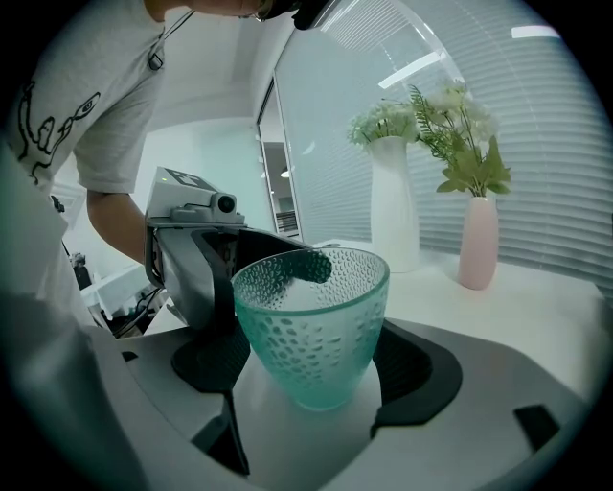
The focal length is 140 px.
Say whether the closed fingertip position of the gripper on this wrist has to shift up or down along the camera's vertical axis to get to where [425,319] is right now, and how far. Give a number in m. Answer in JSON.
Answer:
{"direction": "down", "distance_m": 0.028}

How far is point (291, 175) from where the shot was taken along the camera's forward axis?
1094mm

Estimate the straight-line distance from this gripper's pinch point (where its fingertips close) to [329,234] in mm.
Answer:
772

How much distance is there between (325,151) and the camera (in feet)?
2.272

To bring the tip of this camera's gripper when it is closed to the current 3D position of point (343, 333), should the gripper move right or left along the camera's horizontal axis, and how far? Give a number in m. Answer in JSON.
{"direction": "right", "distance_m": 0.020}

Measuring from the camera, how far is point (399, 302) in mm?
161

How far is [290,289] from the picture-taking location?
0.325 feet

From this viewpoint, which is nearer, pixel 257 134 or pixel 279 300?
pixel 279 300

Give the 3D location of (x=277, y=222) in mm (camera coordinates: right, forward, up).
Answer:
(-426, 2034, 337)

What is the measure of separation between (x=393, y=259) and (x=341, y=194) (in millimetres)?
523

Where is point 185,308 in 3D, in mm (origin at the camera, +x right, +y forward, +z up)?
(-52, 48, -27)

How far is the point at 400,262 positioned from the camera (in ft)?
0.748

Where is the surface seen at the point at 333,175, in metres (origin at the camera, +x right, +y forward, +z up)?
(0.137, 0.686, 0.359)

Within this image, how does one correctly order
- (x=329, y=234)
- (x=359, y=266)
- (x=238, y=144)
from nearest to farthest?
1. (x=359, y=266)
2. (x=329, y=234)
3. (x=238, y=144)

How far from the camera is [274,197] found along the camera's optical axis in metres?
1.961

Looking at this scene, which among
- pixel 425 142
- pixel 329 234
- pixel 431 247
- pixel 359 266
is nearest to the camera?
pixel 359 266

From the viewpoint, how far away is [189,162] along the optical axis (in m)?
1.414

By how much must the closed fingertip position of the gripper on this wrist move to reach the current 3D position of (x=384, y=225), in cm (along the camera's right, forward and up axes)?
(14.2, 12.5, 8.7)

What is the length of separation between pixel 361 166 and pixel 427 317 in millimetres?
581

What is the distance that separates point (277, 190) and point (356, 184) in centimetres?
160.6

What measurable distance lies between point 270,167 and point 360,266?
217.3 centimetres

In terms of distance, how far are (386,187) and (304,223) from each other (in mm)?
925

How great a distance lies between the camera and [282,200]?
203.0 centimetres

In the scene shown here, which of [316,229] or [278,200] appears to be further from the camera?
[278,200]

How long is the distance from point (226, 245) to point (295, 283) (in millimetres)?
91

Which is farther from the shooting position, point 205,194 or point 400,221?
point 400,221

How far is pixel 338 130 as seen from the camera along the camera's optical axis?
1.865 feet
